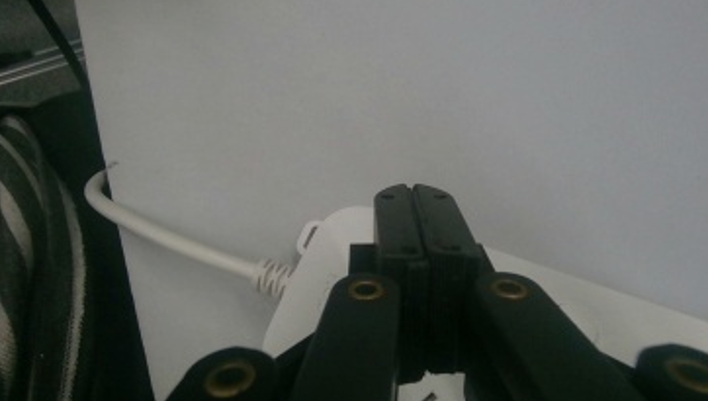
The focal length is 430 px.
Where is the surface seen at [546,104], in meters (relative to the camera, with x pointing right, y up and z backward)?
(0.096, 0.048, -0.208)

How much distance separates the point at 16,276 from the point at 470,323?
22.6 centimetres

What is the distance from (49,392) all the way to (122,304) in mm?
53

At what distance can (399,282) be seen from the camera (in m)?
0.077

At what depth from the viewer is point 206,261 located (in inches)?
6.29

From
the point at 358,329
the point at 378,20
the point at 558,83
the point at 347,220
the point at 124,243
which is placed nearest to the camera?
the point at 358,329

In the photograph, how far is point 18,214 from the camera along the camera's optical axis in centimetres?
23.1

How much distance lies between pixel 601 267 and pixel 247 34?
21.4 centimetres

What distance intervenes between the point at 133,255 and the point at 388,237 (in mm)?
142

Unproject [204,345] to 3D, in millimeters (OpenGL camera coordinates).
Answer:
(-57, -55, -164)

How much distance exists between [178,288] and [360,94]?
124 millimetres

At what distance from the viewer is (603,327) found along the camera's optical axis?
0.424ft

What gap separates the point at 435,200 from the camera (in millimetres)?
97

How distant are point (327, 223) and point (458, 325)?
0.264 ft

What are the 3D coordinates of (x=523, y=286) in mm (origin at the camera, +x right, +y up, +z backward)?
(29, -15, -71)

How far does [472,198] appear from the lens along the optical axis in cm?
18.7

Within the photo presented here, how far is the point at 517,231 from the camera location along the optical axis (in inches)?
7.04

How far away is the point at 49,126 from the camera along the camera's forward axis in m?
0.321

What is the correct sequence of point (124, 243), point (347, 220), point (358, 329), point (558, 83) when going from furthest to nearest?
point (558, 83) > point (124, 243) > point (347, 220) > point (358, 329)

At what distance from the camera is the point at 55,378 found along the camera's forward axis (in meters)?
0.201

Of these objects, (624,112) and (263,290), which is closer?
(263,290)

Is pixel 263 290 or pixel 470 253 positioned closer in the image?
pixel 470 253
